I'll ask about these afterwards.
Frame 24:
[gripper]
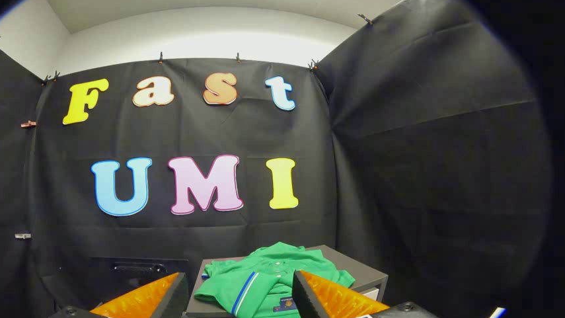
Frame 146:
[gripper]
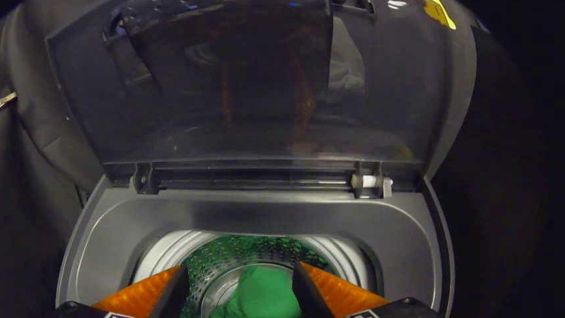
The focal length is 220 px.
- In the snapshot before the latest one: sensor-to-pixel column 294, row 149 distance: 127.5cm
